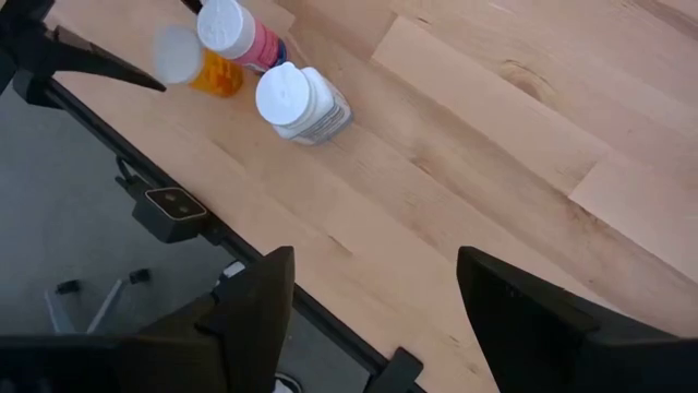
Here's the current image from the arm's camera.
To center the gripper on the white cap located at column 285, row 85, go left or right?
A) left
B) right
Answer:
A
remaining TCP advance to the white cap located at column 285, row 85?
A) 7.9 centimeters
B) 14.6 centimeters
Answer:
B
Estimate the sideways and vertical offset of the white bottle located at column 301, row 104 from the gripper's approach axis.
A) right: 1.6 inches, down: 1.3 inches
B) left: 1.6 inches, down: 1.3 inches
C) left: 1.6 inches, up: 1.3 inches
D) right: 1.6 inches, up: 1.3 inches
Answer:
C
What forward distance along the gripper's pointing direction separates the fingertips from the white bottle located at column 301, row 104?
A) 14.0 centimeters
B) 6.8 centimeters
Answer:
A
